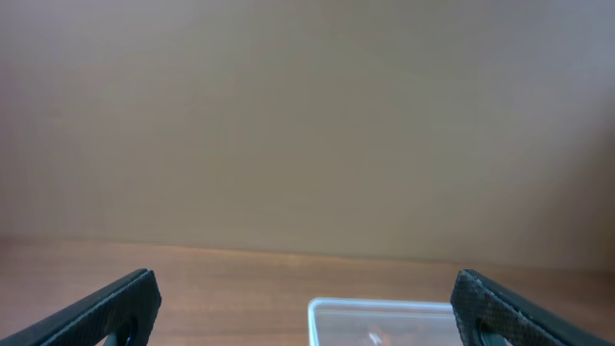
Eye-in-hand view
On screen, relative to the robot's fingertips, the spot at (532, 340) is lower.
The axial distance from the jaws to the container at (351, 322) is 20.3 centimetres.
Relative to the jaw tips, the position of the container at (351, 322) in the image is lower.
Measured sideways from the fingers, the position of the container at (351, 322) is 5.5 centimetres to the right.
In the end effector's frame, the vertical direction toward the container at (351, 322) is down.
